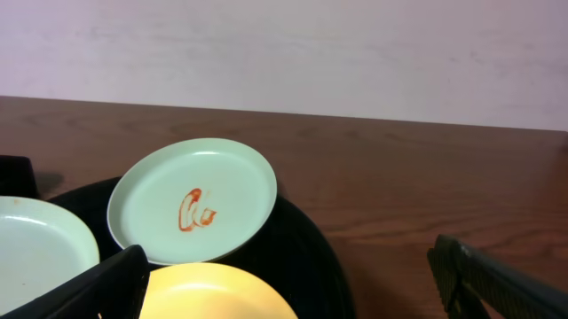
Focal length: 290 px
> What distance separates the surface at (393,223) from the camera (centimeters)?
approx. 35 cm
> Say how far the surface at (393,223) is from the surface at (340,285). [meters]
approx. 0.12 m
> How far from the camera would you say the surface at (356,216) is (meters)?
approx. 0.35 m
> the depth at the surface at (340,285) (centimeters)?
approx. 26 cm
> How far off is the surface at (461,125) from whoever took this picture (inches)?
approx. 24 in
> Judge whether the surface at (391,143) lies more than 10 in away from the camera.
yes
